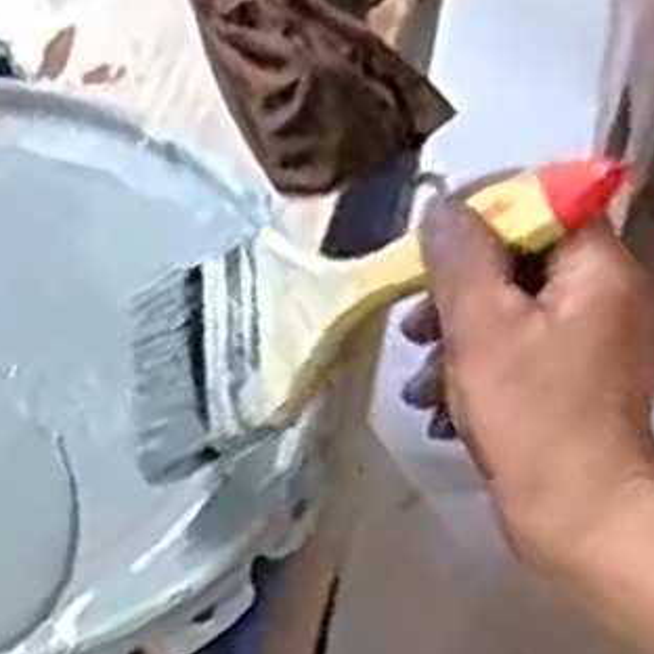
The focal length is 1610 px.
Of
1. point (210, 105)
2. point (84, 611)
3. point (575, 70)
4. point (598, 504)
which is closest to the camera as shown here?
point (598, 504)

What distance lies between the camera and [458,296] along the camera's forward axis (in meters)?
0.465

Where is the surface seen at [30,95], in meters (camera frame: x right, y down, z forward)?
(-0.131, -0.102, 0.711)

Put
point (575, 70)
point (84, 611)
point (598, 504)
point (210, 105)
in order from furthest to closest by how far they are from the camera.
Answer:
point (575, 70)
point (210, 105)
point (84, 611)
point (598, 504)

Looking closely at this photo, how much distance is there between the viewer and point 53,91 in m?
0.713

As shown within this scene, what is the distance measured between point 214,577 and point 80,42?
0.965 feet

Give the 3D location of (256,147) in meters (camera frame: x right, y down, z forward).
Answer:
(-0.031, -0.078, 0.713)

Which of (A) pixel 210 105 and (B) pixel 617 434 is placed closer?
(B) pixel 617 434

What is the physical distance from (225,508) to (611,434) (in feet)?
0.606

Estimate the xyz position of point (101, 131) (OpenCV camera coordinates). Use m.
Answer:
(-0.098, -0.085, 0.703)

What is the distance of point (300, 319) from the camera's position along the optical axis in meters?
0.537

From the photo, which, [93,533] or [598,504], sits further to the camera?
[93,533]

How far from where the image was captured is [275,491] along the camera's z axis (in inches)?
23.53

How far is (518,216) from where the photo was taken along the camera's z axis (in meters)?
0.485

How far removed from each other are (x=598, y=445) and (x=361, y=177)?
0.902ft

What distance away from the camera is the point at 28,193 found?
2.220ft

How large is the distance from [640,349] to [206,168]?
275 mm

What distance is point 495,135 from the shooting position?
1313mm

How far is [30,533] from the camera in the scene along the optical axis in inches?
22.92

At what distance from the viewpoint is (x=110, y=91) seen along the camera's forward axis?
72.7 centimetres

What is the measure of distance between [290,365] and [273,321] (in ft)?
0.059

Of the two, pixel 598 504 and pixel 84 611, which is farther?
pixel 84 611

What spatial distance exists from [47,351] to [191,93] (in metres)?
0.155
